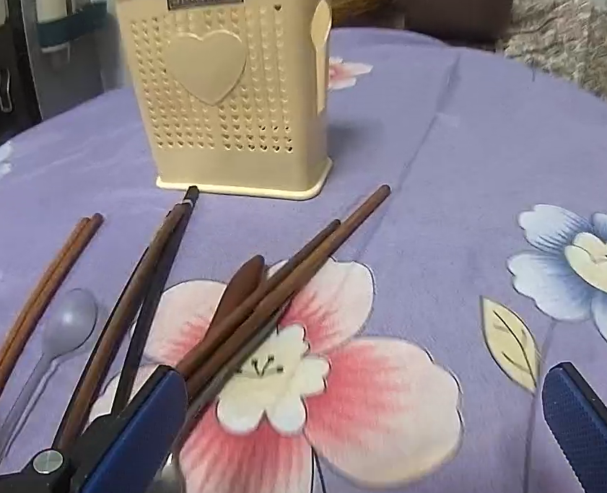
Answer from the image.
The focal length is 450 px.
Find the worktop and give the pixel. (507, 137)
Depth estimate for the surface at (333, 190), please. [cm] 31.2
